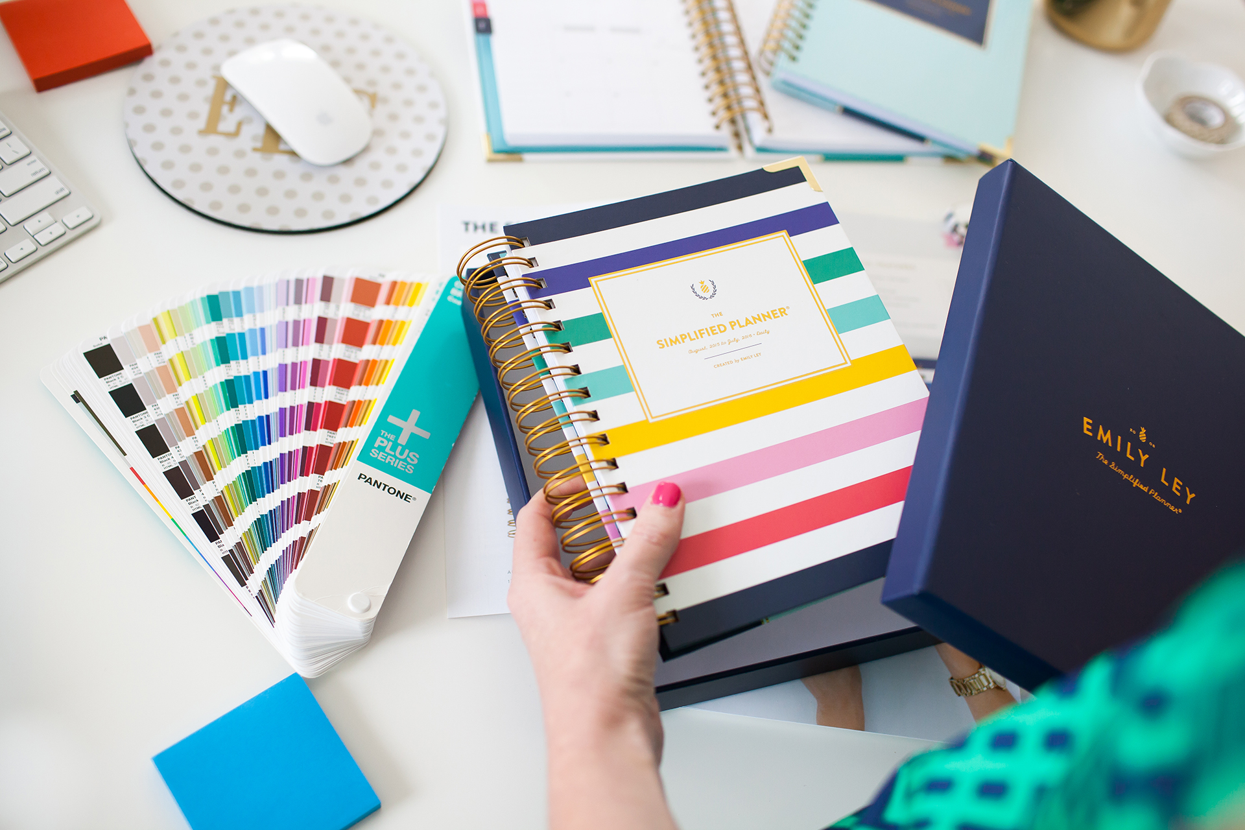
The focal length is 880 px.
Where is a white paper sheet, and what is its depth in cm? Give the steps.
Position in the image: (474, 447)
Opposite edges: (474, 615), (478, 208)
Size in pixels = √((478 - 474)² + (615 - 208)²) = 407 px
True size ≈ 23.1 cm
Distance from the camera = focal length × true size / size in pixels = 880 × 23.1 / 407 = 49.9 cm
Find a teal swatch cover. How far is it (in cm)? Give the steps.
Position in the image: (426, 399)
Opposite edges: (401, 479), (461, 285)
Size in pixels = √((461 - 401)² + (479 - 285)²) = 203 px
True size ≈ 11.6 cm
Distance from the camera = focal length × true size / size in pixels = 880 × 11.6 / 203 = 50.3 cm
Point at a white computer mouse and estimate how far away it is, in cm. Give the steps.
Position in the image: (301, 100)
Opposite edges: (238, 52), (362, 148)
Size in pixels = √((362 - 238)² + (148 - 52)²) = 157 px
True size ≈ 10.3 cm
Distance from the camera = focal length × true size / size in pixels = 880 × 10.3 / 157 = 57.7 cm
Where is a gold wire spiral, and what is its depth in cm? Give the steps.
Position in the image: (541, 403)
Opposite edges: (483, 242), (603, 572)
Size in pixels = √((603 - 483)² + (572 - 242)²) = 351 px
True size ≈ 17.6 cm
Distance from the camera = focal length × true size / size in pixels = 880 × 17.6 / 351 = 44.1 cm
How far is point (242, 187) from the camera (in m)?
0.568
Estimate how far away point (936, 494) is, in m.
0.381
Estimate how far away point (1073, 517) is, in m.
0.401
